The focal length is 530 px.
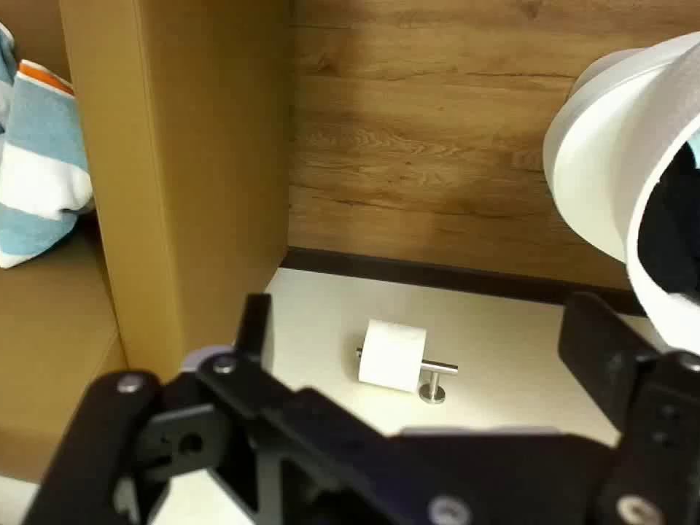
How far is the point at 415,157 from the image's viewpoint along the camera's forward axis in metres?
1.302

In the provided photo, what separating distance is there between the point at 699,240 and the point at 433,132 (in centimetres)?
70.4

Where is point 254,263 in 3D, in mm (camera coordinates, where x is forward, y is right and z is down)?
(1127, -203, 2)

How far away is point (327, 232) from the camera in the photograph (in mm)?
1439

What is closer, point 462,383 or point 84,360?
point 84,360

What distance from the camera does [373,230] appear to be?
141.5 centimetres

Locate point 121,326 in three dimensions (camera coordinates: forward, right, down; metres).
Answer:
(0.812, -0.355, 0.099)

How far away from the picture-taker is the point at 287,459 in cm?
9.1

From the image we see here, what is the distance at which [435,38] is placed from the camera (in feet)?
3.827

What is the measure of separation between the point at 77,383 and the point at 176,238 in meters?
0.261

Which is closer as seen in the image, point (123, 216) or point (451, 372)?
point (123, 216)

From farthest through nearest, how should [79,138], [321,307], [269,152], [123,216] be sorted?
[321,307] > [269,152] > [79,138] > [123,216]

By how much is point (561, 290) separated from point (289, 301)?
67.5 cm

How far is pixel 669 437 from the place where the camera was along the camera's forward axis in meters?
0.089

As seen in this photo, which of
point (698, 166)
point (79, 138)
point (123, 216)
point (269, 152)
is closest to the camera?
point (698, 166)

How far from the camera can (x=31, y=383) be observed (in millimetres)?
762

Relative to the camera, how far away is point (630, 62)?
800mm

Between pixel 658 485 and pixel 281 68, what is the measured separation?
1.150m

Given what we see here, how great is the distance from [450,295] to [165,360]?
0.727 m

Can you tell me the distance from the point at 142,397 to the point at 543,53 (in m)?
1.226

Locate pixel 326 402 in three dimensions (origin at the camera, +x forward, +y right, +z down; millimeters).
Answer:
(95, -4, 25)

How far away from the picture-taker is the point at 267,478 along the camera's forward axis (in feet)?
0.320

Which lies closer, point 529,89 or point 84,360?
point 84,360
